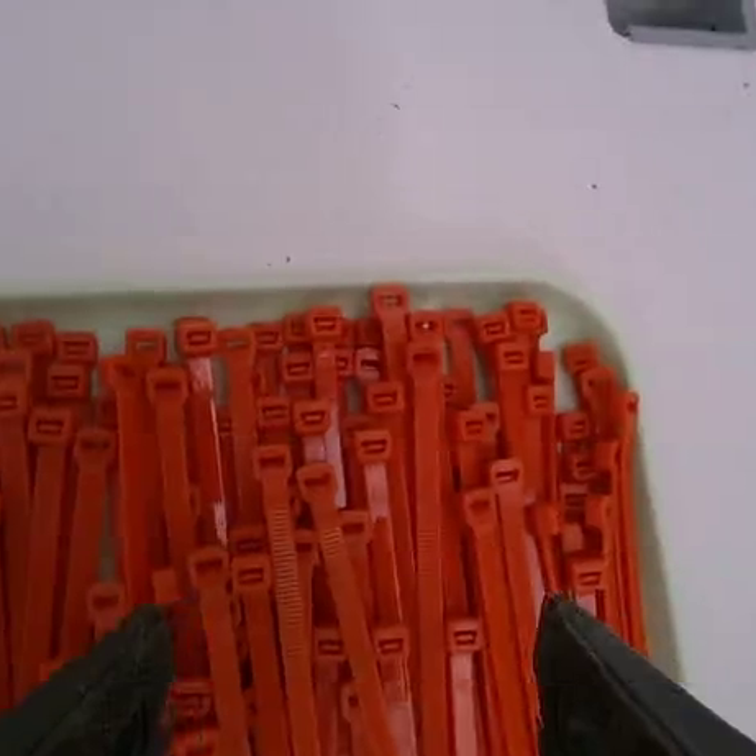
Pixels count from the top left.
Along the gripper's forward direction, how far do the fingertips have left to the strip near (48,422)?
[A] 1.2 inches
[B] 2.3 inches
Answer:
B
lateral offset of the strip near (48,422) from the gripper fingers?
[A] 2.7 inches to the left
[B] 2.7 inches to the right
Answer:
A
